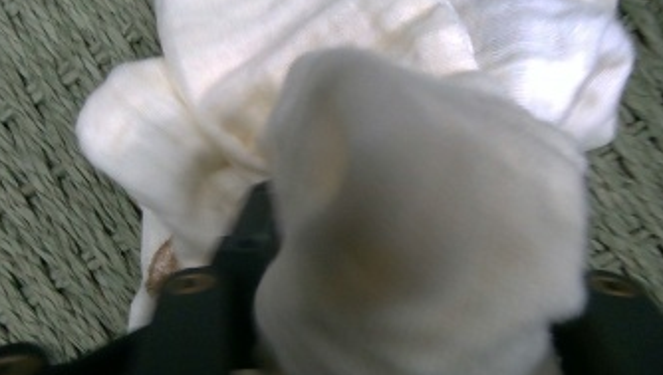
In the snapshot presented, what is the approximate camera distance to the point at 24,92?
0.126 metres

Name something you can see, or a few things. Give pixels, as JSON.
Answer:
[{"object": "cloth", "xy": [411, 245]}]

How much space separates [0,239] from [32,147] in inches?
1.10

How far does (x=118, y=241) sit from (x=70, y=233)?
16 mm

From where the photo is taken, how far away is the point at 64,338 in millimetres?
124

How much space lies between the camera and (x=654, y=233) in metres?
0.122

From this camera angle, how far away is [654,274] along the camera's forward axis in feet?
0.402

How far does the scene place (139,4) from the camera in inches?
5.00

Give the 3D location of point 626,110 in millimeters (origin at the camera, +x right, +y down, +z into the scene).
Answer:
(84, -22, 122)

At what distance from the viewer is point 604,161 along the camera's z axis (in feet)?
0.402

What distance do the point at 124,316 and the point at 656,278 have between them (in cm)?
15.3

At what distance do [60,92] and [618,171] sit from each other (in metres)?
0.164

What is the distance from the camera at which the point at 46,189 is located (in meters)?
0.125

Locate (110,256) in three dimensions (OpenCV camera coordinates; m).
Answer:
(-0.063, 0.020, 0.124)

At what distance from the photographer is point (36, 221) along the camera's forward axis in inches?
4.91
